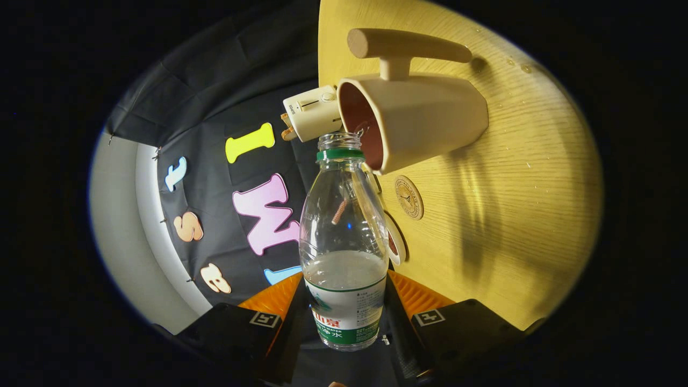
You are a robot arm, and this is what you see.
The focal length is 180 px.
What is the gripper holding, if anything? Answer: It is holding a clear plastic bottle with some liquid in it.
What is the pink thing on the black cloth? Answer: A letter shape, like an M or W
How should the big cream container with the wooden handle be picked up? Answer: Grip it by its wooden handle and keep it steady so nothing inside spills.
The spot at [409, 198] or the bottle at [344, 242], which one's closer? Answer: The nearer one is the bottle.
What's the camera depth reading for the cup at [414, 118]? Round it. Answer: Depth: 9 centimeters.
